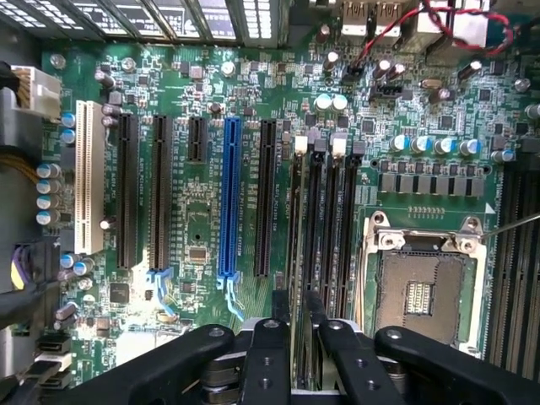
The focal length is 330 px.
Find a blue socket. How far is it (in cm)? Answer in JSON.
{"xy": [229, 195], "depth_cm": 19.0}
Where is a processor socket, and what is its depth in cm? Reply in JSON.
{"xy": [418, 291], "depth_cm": 19.7}
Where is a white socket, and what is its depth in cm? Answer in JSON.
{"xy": [89, 177], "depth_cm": 18.2}
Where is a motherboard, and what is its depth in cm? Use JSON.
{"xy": [195, 229], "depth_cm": 19.8}
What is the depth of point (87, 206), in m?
0.182
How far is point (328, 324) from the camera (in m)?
0.113
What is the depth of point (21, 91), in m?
0.167
